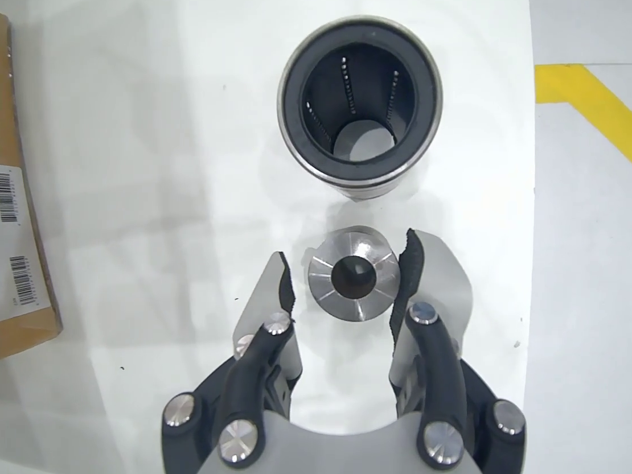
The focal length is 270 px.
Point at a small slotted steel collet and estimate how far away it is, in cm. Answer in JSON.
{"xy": [350, 283], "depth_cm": 10.6}
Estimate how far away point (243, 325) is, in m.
0.090
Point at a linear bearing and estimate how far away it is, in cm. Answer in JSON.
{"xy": [359, 106], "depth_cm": 12.6}
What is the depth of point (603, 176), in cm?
64.3
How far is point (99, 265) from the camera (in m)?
0.178
